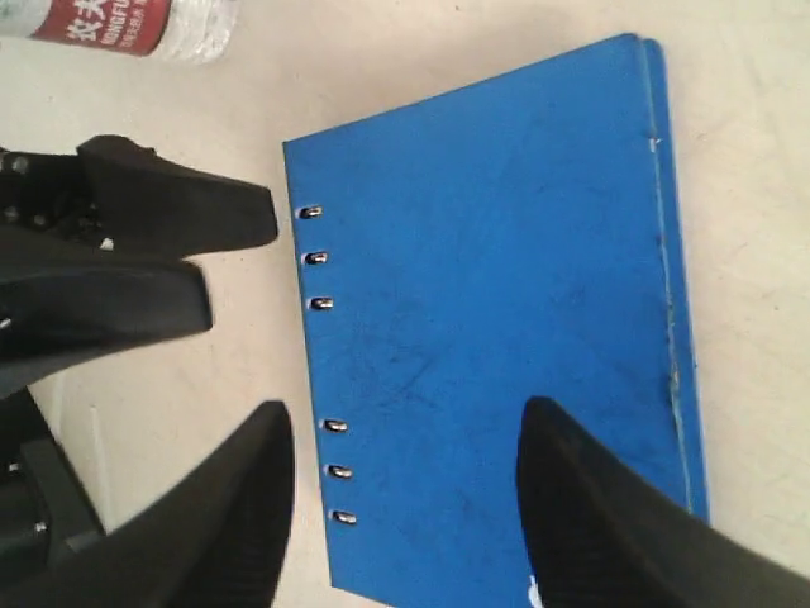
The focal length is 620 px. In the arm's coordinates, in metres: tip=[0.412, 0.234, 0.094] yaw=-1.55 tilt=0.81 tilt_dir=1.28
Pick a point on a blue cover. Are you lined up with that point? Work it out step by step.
Blue cover: pixel (499, 233)
Where the gripper would land if it went straight down: (603, 367)
Gap right in the picture ~ -0.035 m
Gap up in the picture ~ 0.037 m
Picture right, in the arm's axes = (cos(yaw), sin(yaw)) = (cos(-1.55), sin(-1.55)) = (0.021, -1.000)
Picture up, in the arm's axes = (-sin(yaw), cos(yaw)) = (1.000, 0.021)
Move = gap right * picture right + gap up * picture up = -0.035 * (0.021, -1.000) + 0.037 * (1.000, 0.021) = (0.036, 0.036) m
Target = tip + move = (0.412, 0.234) + (0.036, 0.036) = (0.448, 0.270) m
Distance to move = sqrt(0.036**2 + 0.036**2) = 0.051 m
Lined up (within 0.02 m)? 0.051 >= 0.02, so no
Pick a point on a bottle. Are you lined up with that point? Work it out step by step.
Bottle: pixel (170, 31)
Where the gripper would land if it went straight down: (603, 367)
Gap right in the picture ~ -0.214 m
Gap up in the picture ~ 0.121 m
Picture right, in the arm's axes = (cos(yaw), sin(yaw)) = (cos(-1.55), sin(-1.55)) = (0.021, -1.000)
Picture up, in the arm's axes = (-sin(yaw), cos(yaw)) = (1.000, 0.021)
Move = gap right * picture right + gap up * picture up = -0.214 * (0.021, -1.000) + 0.121 * (1.000, 0.021) = (0.117, 0.217) m
Target = tip + move = (0.412, 0.234) + (0.117, 0.217) = (0.529, 0.451) m
Distance to move = sqrt(0.117**2 + 0.217**2) = 0.247 m
Lined up (within 0.02 m)? 0.247 >= 0.02, so no
